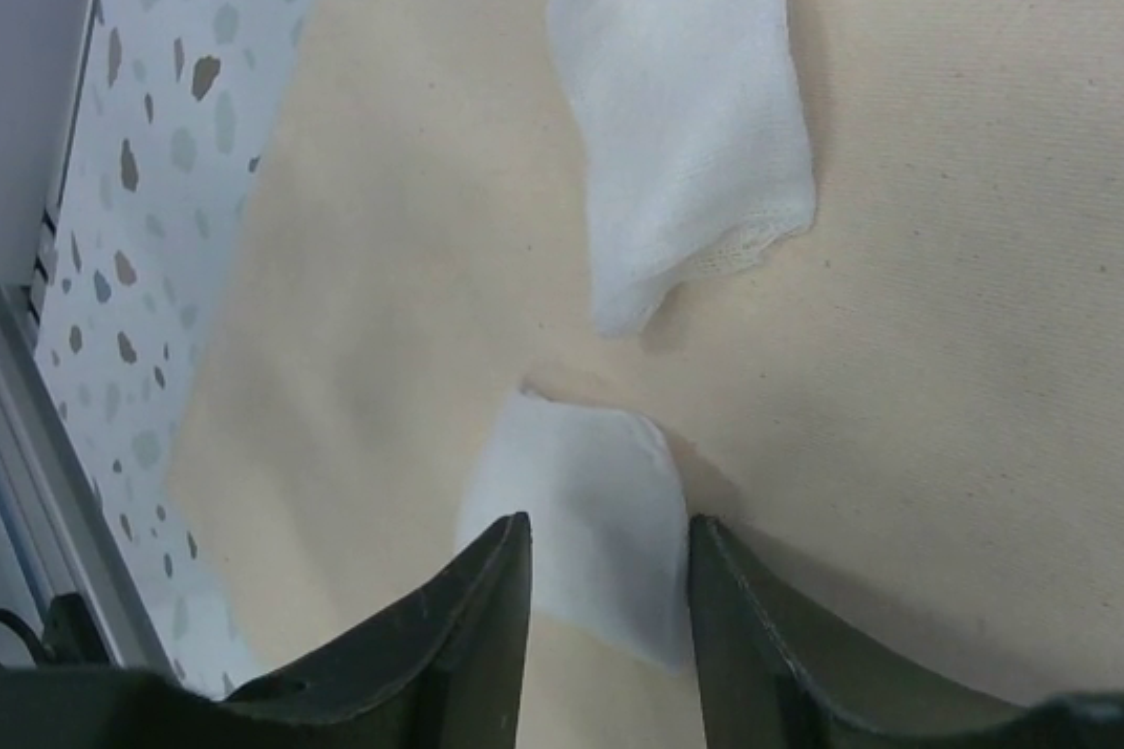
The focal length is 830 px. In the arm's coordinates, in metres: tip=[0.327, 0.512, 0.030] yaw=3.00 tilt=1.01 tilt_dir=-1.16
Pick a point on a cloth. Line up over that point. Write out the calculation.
Cloth: pixel (667, 7)
Going straight down, the gripper lands at: (647, 525)
Gap right in the image ≈ 0.009 m
Gap up in the image ≈ 0.091 m
Image right, in the arm's axes = (cos(yaw), sin(yaw)) = (cos(3.00), sin(3.00)) = (-0.990, 0.141)
Image up, in the arm's axes = (-sin(yaw), cos(yaw)) = (-0.141, -0.990)
Move = gap right × image right + gap up × image up = 0.009 × (-0.990, 0.141) + 0.091 × (-0.141, -0.990) = (-0.022, -0.089) m
Goal = tip + move = (0.327, 0.512) + (-0.022, -0.089) = (0.305, 0.423) m
Distance to move = √((-0.022)² + (-0.089)²) = 0.092 m
Already lined up (within 0.02 m)? 0.092 ≥ 0.02, so no
